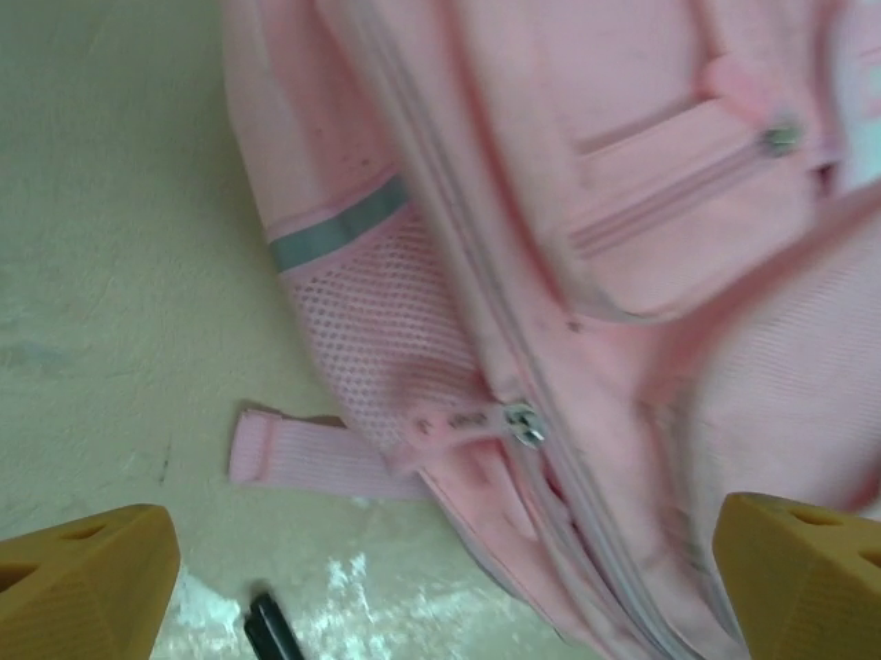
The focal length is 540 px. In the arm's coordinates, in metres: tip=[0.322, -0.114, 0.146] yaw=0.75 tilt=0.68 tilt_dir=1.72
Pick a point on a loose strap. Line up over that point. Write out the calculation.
Loose strap: at (295, 455)
Going straight down, the gripper lands at: (306, 441)
Offset right in the picture ≈ -0.003 m
Offset up in the picture ≈ -0.005 m
Picture right, in the arm's axes = (cos(yaw), sin(yaw)) = (cos(0.75), sin(0.75)) = (0.732, 0.682)
Picture up, in the arm's axes = (-sin(yaw), cos(yaw)) = (-0.682, 0.732)
Move = offset right × picture right + offset up × picture up = -0.003 × (0.732, 0.682) + (-0.005) × (-0.682, 0.732) = (0.001, -0.006) m
Target = tip + move = (0.322, -0.114) + (0.001, -0.006) = (0.323, -0.120) m
Distance to move = √(0.001² + (-0.006)²) = 0.006 m
Already lined up (within 0.02 m)? 0.006 < 0.02, so yes
